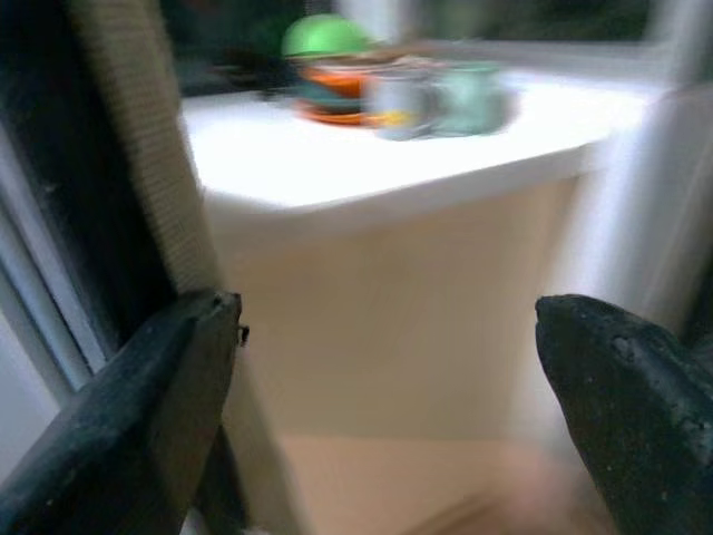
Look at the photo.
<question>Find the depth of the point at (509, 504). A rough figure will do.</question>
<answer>0.94 m</answer>
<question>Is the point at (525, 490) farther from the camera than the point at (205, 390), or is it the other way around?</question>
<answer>the point at (525, 490)</answer>
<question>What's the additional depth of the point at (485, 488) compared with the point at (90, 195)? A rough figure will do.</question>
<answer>0.84 m</answer>
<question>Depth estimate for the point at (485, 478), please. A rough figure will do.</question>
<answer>0.89 m</answer>
